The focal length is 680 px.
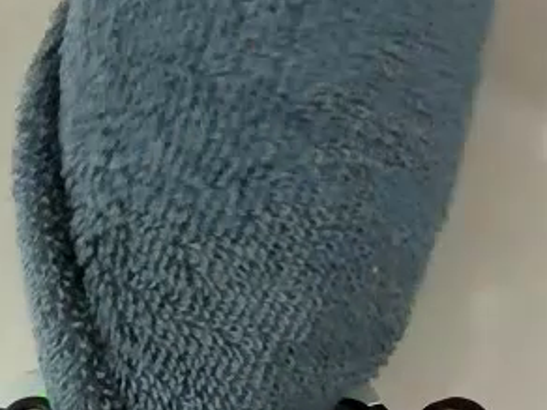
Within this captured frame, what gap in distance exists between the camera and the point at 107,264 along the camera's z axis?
0.315 ft

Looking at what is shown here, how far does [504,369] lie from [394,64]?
137 mm

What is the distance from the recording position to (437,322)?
0.205m

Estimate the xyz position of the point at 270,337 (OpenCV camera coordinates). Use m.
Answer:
(0.000, 0.019, 0.099)

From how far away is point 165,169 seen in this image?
0.315 feet

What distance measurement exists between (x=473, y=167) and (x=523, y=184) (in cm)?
1.6

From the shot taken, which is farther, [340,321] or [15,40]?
[15,40]

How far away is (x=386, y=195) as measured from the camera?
0.105 metres

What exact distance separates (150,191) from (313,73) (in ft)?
0.095

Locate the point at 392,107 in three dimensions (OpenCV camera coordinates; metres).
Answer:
(0.018, -0.015, 0.103)

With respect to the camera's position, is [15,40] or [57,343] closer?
[57,343]

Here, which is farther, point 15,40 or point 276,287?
point 15,40

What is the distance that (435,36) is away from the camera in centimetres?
10.4

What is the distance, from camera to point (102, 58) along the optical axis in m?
0.096

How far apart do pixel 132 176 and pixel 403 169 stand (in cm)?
4.2

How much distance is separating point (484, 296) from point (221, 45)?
13.7cm

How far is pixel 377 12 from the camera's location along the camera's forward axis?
9.9 cm

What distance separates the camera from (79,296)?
0.316 ft

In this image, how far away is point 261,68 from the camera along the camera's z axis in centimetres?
9.6

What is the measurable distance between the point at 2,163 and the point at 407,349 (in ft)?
0.506

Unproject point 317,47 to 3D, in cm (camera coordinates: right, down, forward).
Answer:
(0.7, -2.3, 9.7)
